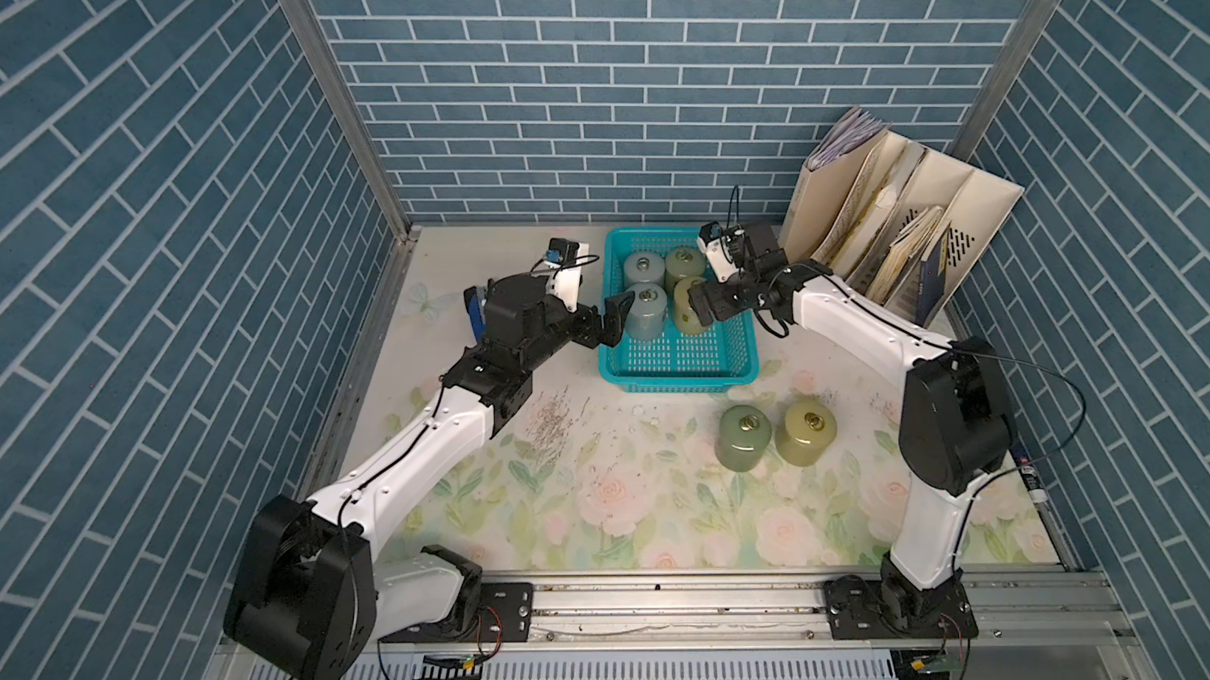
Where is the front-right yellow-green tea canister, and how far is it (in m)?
(805, 433), 0.839 m
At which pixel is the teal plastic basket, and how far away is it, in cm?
(618, 244), 108.7 cm
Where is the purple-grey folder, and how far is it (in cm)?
(858, 125), 99.1 cm
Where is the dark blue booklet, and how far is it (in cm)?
(931, 288), 97.8 cm
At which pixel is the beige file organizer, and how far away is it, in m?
(897, 220), 1.095 m
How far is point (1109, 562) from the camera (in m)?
0.779
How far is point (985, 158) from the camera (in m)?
1.059
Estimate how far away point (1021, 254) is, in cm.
95.4
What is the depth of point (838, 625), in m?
0.739
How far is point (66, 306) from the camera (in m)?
0.532
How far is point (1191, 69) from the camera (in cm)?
66.5
